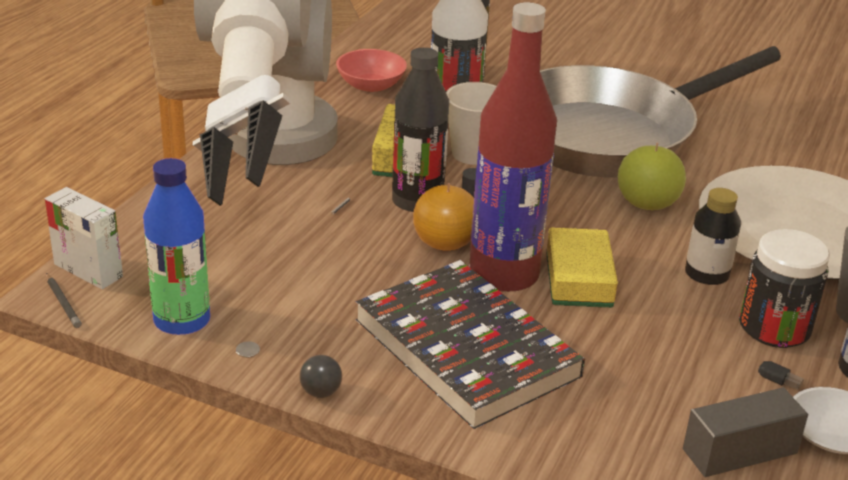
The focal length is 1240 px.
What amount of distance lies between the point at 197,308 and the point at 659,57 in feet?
2.874

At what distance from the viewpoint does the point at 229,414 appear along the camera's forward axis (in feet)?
7.387

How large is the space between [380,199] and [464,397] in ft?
1.251

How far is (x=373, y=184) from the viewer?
146.9 cm

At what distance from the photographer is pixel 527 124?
3.923 feet

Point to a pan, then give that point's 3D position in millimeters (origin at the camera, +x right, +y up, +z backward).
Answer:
[627, 111], at (269, 170, -1642)

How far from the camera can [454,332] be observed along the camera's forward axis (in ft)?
3.940

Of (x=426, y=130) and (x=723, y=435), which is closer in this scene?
(x=723, y=435)

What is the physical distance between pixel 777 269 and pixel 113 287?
0.665 metres

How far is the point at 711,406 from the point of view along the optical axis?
3.568 ft

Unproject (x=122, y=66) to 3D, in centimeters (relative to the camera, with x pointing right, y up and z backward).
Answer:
(-82.5, 47.5, -339.8)

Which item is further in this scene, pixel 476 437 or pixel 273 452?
pixel 273 452

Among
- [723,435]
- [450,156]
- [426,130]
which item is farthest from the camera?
[450,156]

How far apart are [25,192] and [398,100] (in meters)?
1.726

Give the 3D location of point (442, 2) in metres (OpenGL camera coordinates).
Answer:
(0.023, 0.295, -1.540)

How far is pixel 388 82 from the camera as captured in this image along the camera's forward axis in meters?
1.641

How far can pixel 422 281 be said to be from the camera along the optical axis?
1.269 m

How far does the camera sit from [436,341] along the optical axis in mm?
1188
